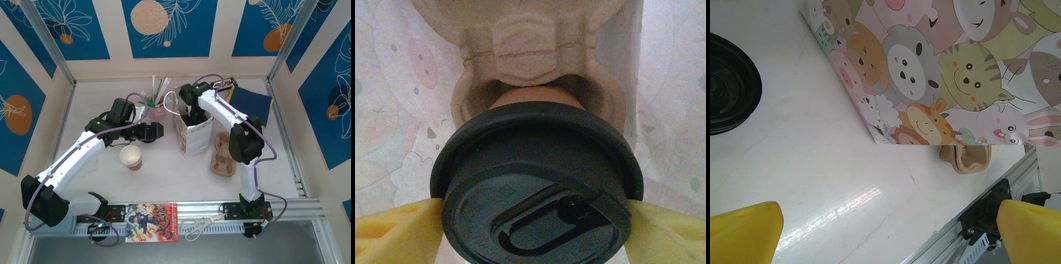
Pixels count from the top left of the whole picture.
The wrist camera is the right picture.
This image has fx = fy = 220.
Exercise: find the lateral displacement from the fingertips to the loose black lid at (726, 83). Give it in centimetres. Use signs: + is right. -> -15.6
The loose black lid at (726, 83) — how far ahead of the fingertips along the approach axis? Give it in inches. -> 5.3
